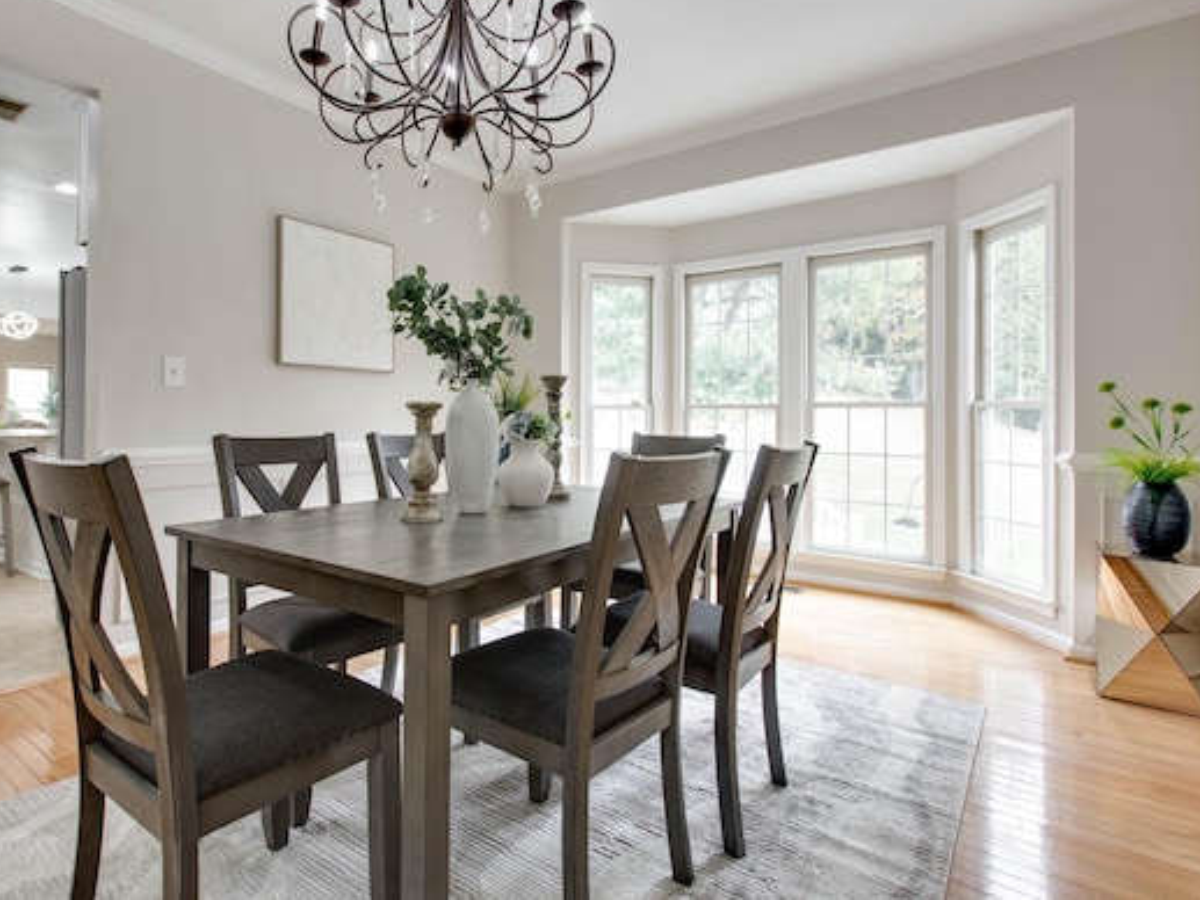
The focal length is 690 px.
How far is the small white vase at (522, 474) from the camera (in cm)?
205.7
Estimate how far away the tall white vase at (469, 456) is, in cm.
193.2
